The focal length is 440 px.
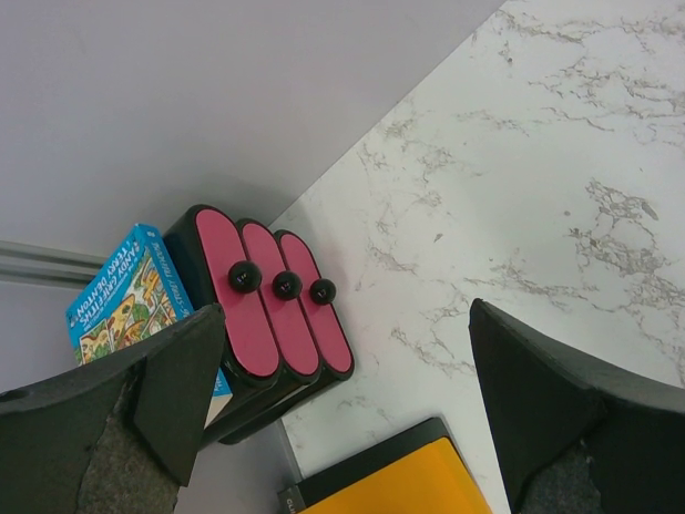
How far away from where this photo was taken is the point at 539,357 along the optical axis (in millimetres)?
94

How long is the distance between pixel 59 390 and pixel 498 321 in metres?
0.105

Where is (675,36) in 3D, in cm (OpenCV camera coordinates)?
(28.4, -18.8, 36.3)

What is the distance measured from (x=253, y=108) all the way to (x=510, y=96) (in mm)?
262

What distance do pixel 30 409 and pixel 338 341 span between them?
1.405ft

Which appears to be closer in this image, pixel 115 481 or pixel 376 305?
pixel 115 481

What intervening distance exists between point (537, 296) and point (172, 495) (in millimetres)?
360

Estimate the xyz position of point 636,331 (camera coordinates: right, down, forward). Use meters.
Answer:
(0.238, 0.060, 0.343)

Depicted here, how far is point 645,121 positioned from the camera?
0.365 m

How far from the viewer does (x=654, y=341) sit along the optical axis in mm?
335

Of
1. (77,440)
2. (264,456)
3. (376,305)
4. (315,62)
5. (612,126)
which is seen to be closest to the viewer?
(77,440)

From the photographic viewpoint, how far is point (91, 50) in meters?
0.331

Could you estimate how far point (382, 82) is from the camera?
0.485 m

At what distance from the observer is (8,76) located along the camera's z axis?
1.056 feet

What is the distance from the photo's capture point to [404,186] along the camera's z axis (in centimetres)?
49.5

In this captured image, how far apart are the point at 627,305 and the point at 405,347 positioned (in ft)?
0.684

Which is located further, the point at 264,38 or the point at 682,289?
the point at 264,38

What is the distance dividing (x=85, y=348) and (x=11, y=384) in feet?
0.219

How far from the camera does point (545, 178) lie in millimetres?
405

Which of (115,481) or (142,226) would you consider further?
(142,226)

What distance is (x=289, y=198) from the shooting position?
1.926 feet

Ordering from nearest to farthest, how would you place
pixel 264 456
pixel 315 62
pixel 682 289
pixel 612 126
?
pixel 682 289, pixel 612 126, pixel 315 62, pixel 264 456

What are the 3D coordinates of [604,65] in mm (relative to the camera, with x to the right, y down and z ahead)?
(241, -176, 391)
